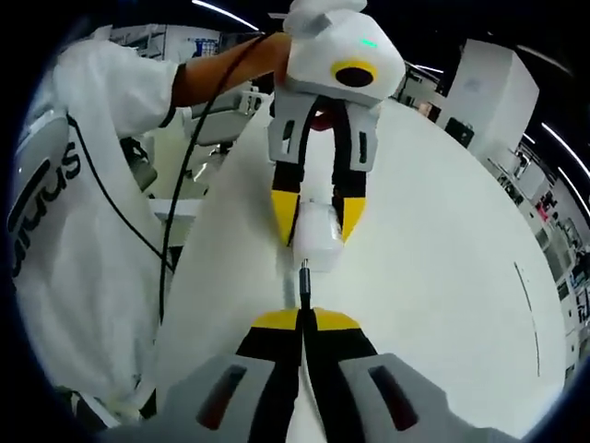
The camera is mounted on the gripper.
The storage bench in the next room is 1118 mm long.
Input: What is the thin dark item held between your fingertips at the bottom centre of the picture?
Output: A cable with a metal-tipped connector
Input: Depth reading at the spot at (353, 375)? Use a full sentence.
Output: In camera coordinates, the spot at (353, 375) has a depth of 4.9 cm.
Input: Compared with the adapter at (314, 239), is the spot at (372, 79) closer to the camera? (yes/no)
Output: Yes
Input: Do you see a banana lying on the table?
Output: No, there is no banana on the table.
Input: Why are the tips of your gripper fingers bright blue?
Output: The tips of my gripper fingers are yellow, not blue.
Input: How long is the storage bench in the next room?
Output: 1118 mm
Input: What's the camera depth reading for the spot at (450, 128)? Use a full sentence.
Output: The camera's distance to the spot at (450, 128) comes out to 195.3 cm.
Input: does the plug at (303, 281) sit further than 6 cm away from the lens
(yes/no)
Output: Yes
